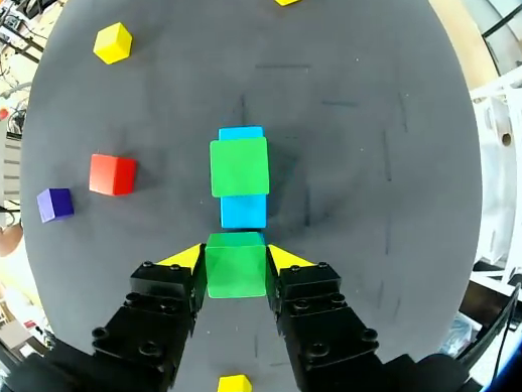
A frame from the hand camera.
Q: Where the green cube at column 240, row 159 currently is, that's where the yellow cube at column 112, row 45 should go; what's the move in the camera's left/right, up/down and forward/back directions?
[A] right: 0.13 m, then down: 0.12 m, then back: 0.05 m
[B] right: 0.13 m, then up: 0.12 m, then back: 0.05 m
[C] left: 0.13 m, then up: 0.12 m, then back: 0.05 m
[D] left: 0.13 m, then down: 0.12 m, then back: 0.05 m
A: [A] right: 0.13 m, then down: 0.12 m, then back: 0.05 m
Q: Is the green cube at column 240, row 159 too wide to be grasped by fingers that can open only to 0.01 m?
[A] No
[B] Yes
A: [B] Yes
